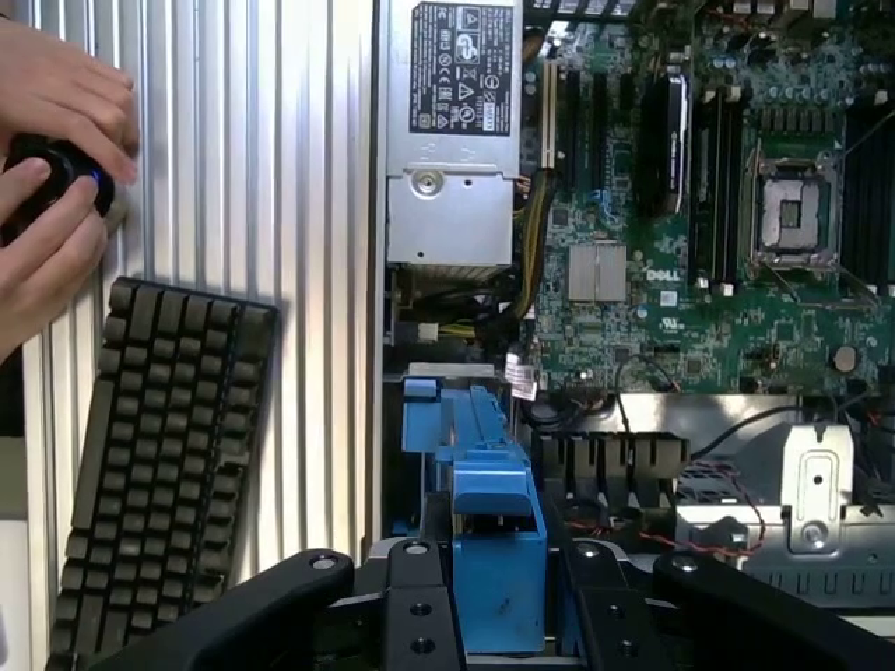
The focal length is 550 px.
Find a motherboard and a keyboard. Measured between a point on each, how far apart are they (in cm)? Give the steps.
Motherboard: at (716, 136), depth: about 40.7 cm
Keyboard: at (185, 357), depth: about 41.1 cm
Gap in the image plane: about 43.0 cm
Depth gap = 41.1 - 40.7 = 0.4 cm
Total distance = sqrt(gap in the image plane^2 + depth gap^2) = sqrt(43.0^2 + 0.4^2) = 43.0 cm
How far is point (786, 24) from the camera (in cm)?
41.6
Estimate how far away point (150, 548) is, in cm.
41.3
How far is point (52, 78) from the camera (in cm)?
37.6
